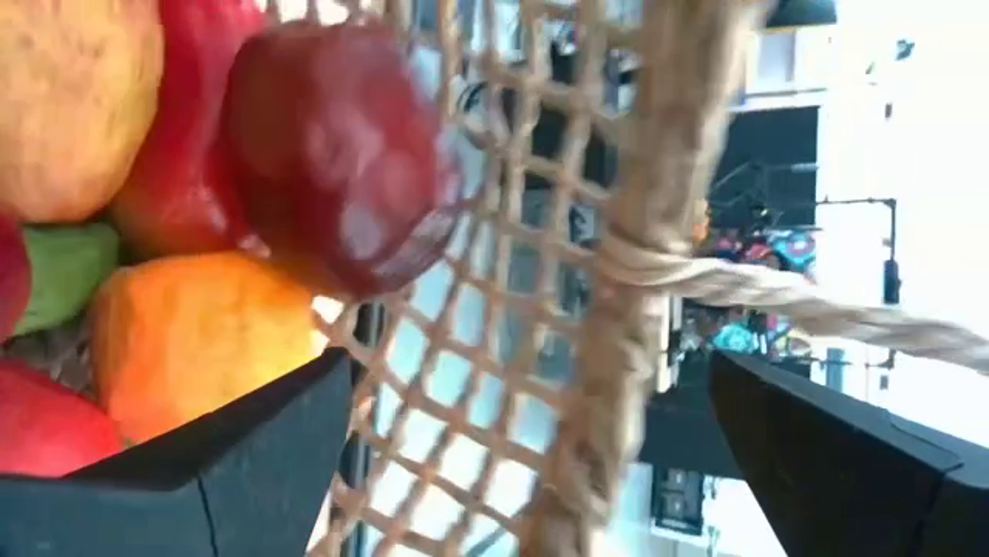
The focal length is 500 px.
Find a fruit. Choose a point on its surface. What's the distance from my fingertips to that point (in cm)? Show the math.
Where the fingertips would meet: at (539, 368), depth ≈ 10.9 cm
Fruit: at (348, 164), depth ≈ 14.8 cm
Ahead = object depth - fingertip depth = 14.8 - 10.9 = 3.9 cm
Right of the fingertips ≈ -5.3 cm
Down from the fingertips ≈ -5.3 cm
Total distance = √(ahead² + right² + down²) = √(3.9² + (-5.3)² + (-5.3)²) = 8.4 cm
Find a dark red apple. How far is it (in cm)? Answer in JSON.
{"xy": [59, 435], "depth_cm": 12.9}
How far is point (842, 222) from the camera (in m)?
3.147
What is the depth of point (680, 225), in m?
0.140
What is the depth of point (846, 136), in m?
3.197
